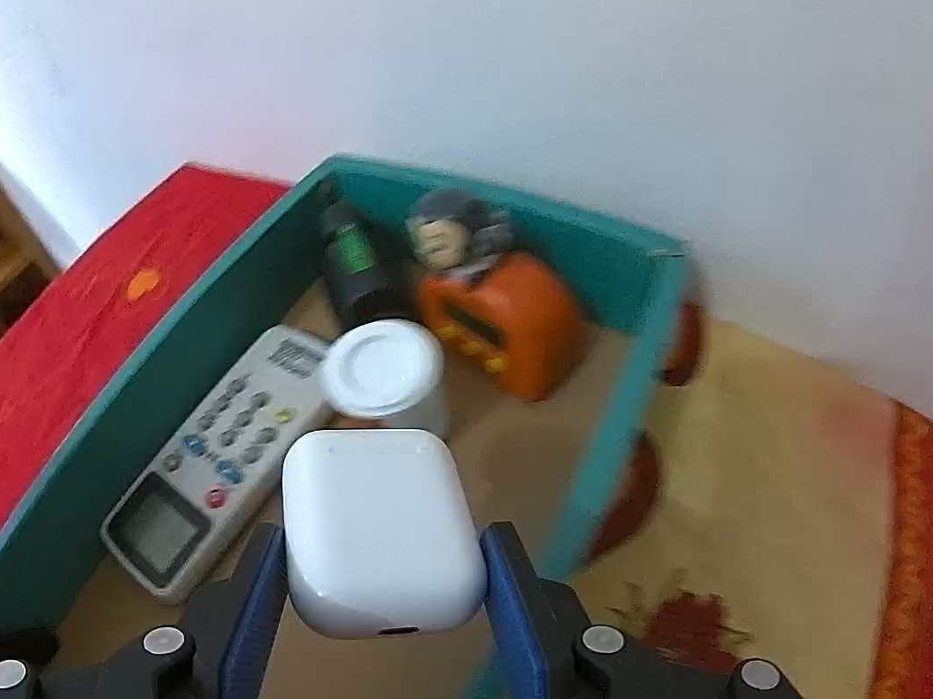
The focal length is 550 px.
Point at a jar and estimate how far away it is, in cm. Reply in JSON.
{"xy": [381, 369], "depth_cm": 19.6}
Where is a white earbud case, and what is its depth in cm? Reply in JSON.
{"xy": [381, 527], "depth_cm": 11.1}
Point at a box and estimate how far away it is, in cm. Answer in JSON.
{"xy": [609, 441], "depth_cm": 15.7}
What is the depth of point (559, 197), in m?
0.240
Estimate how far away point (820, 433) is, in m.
0.189
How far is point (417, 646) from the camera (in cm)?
18.1
